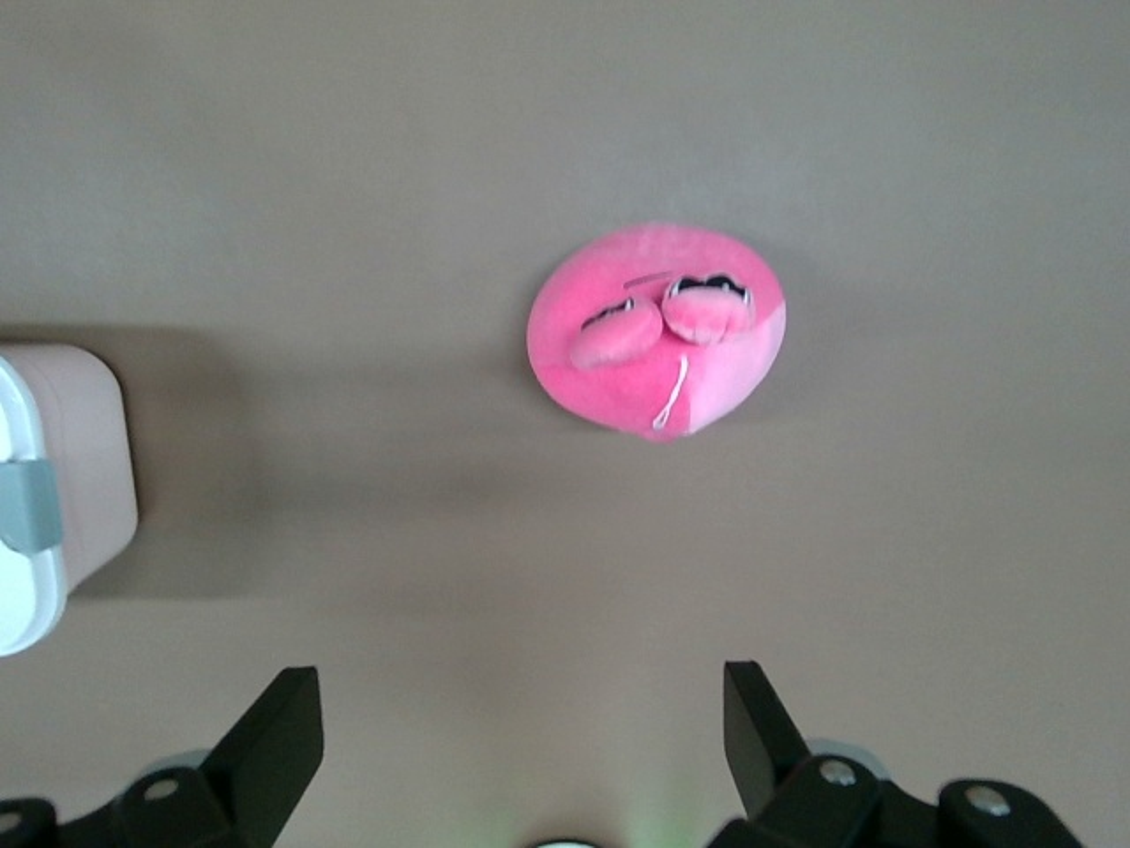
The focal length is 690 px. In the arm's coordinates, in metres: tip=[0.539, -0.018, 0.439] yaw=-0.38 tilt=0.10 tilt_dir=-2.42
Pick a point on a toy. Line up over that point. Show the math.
Toy: pixel (657, 327)
Spot straight below the gripper: (571, 410)
Error right in the picture ~ 0.054 m
Error up in the picture ~ 0.066 m
Picture right, in the arm's axes = (cos(yaw), sin(yaw)) = (cos(-0.38), sin(-0.38)) = (0.929, -0.371)
Picture up, in the arm's axes = (-sin(yaw), cos(yaw)) = (0.371, 0.929)
Move = error right * picture right + error up * picture up = 0.054 * (0.929, -0.371) + 0.066 * (0.371, 0.929) = (0.075, 0.041) m
New position = tip + move = (0.539, -0.018) + (0.075, 0.041) = (0.614, 0.023) m
Distance to move = sqrt(0.075**2 + 0.041**2) = 0.085 m
Lined up before the move (within 0.02 m)? 0.085 >= 0.02, so no
